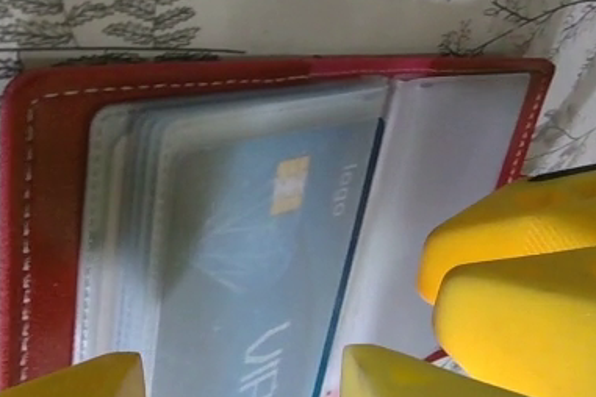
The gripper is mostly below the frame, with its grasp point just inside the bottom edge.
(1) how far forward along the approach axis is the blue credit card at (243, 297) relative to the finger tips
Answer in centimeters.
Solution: 2.4 centimeters.
